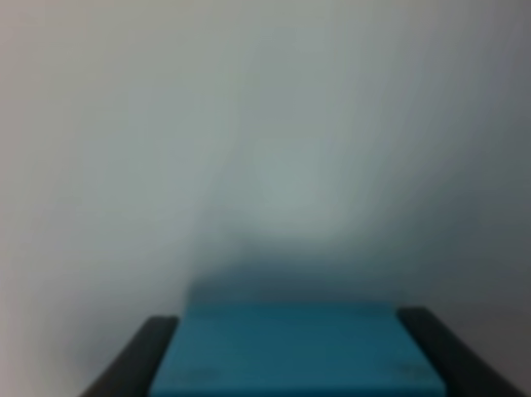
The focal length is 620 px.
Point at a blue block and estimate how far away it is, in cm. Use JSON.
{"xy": [247, 367], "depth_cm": 10.7}
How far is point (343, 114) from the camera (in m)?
0.127
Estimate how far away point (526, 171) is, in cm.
12.4
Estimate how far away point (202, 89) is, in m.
0.131
